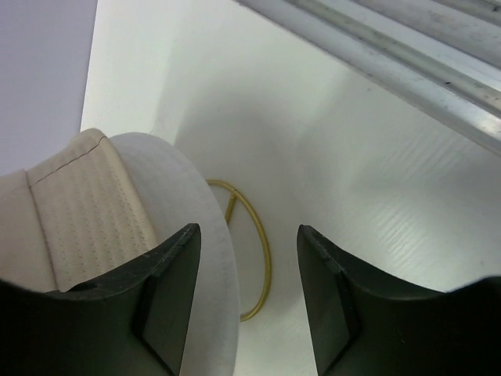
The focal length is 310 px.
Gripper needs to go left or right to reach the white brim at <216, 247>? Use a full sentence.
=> To grasp the white brim at <216, 247>, the jaws have to slide left.
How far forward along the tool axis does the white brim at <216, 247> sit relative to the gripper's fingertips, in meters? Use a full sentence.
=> Only counting the approach direction, the white brim at <216, 247> is forward of the fingertip plane by 0.007 meters.
